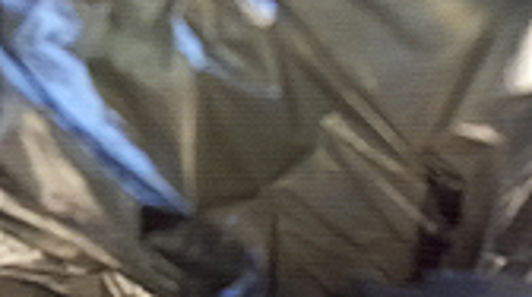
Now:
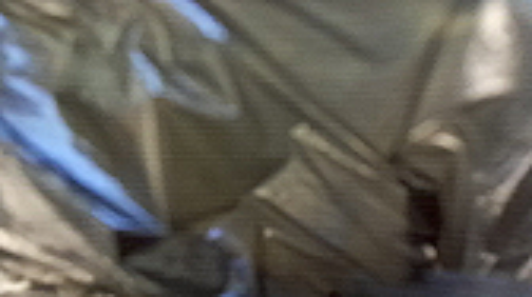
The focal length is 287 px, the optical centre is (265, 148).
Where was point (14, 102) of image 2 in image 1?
[45, 67]
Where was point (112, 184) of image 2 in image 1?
[140, 158]
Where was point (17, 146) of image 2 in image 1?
[48, 111]
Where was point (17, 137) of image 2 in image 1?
[49, 102]
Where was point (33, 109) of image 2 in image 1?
[64, 75]
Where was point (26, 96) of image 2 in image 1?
[60, 60]
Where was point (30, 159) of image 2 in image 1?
[60, 124]
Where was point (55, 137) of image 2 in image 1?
[85, 107]
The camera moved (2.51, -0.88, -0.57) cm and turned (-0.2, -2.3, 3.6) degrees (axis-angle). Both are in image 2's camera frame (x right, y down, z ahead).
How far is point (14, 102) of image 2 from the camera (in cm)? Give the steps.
Match in image 1: (45, 67)
Lens distortion: small
Without the rotation = (45, 67) rotated by (0.2, 2.3, -3.6) degrees = (58, 82)
Shift in x = 58 - 14 = 44 px
Pixels from centre = 58 - 265 = -207 px
Depth = (focal length * move right - pixels from centre * move ahead) / shift = (287 * 2.51 - (-207) * (-0.57)) / 44 = (720.37 - 117.99) / 44 = 602.38 / 44 = 13.7 cm
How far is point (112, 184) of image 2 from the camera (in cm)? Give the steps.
Match in image 1: (140, 158)
Lens distortion: small
Without the rotation = (140, 158) rotated by (0.2, 2.3, -3.6) degrees = (154, 164)
Shift in x = 154 - 112 = 42 px
Pixels from centre = 154 - 265 = -111 px
Depth = (focal length * move right - pixels from centre * move ahead) / shift = (287 * 2.51 - (-111) * (-0.57)) / 42 = (720.37 - 63.27) / 42 = 657.1 / 42 = 15.6 cm
